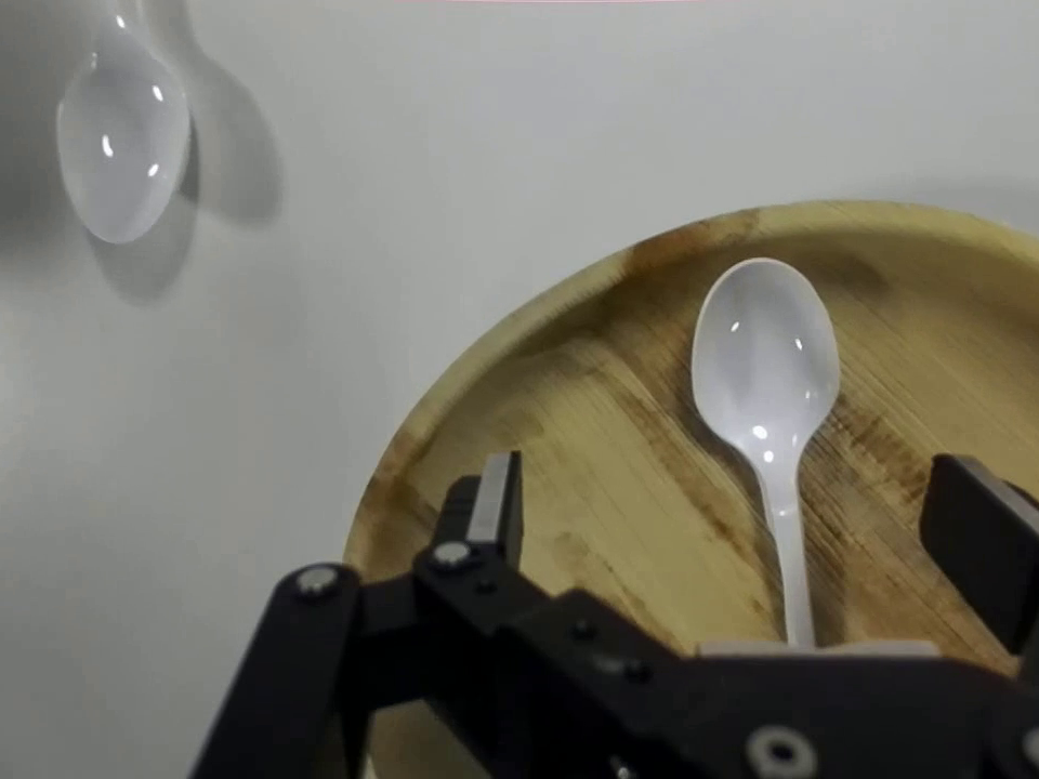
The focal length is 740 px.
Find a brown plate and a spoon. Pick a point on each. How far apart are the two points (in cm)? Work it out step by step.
Brown plate: at (1014, 364), depth ~ 19.5 cm
Spoon: at (125, 106), depth ~ 19.9 cm
Gap across the image ~ 24.7 cm
Depth gap = 19.9 - 19.5 = 0.4 cm
Total distance = sqrt(gap across the image**2 + depth gap**2) = sqrt(24.7**2 + 0.4**2) = 24.7 cm
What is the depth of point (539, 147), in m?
0.203
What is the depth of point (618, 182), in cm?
20.3
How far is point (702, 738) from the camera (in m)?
0.072
